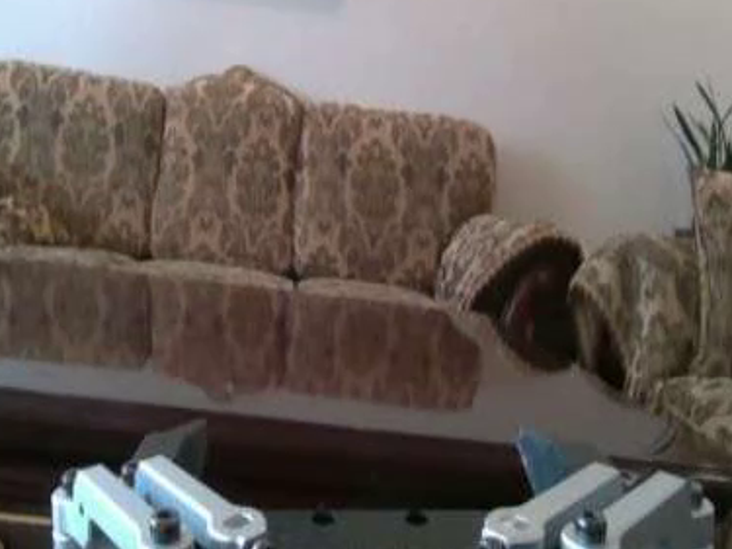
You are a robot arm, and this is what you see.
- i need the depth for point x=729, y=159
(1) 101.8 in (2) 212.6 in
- (1)
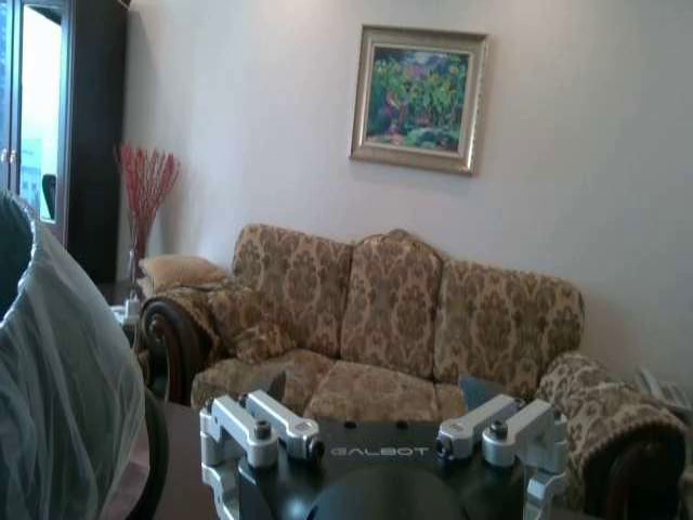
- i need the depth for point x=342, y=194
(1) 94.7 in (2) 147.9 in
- (1)
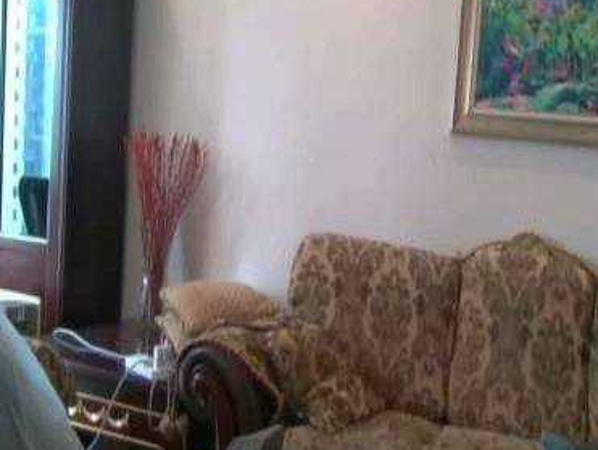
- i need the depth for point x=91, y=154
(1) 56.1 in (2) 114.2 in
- (2)
